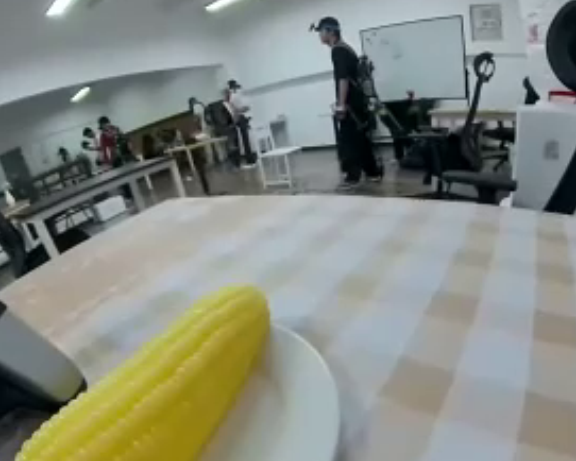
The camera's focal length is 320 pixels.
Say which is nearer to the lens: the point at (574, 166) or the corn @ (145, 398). That would be the corn @ (145, 398).
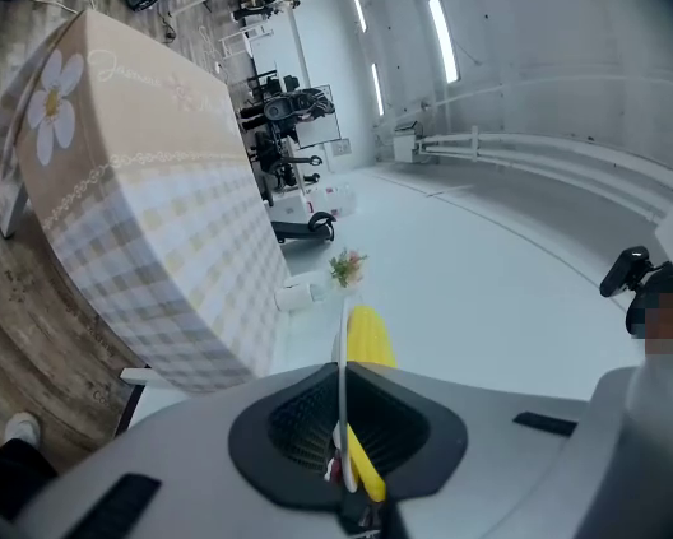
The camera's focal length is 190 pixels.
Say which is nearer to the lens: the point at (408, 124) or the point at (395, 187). That would be the point at (395, 187).
